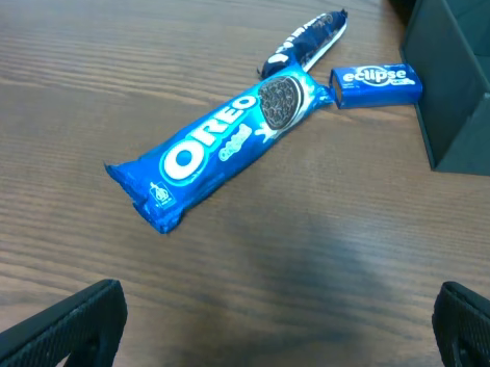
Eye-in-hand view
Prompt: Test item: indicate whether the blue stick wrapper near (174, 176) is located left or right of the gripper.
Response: Left

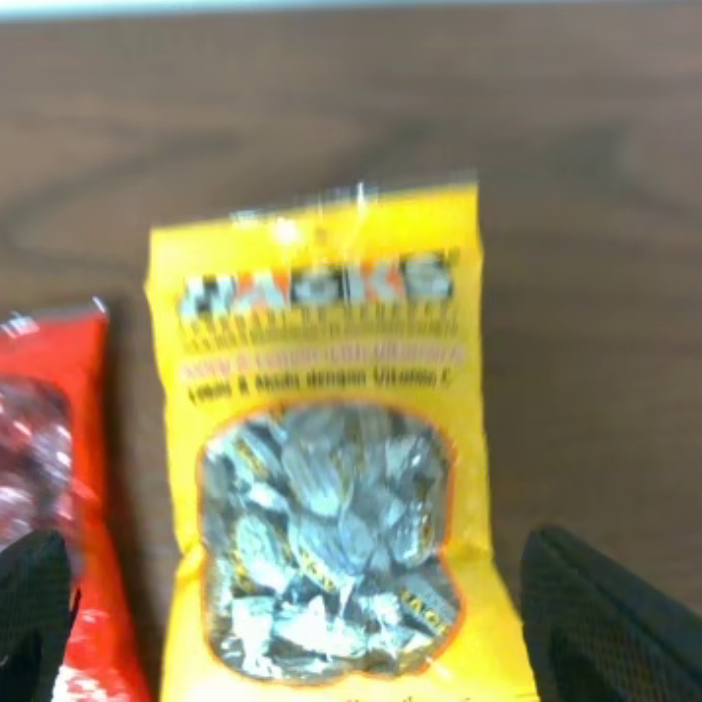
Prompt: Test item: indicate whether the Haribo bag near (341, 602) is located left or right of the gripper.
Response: Right

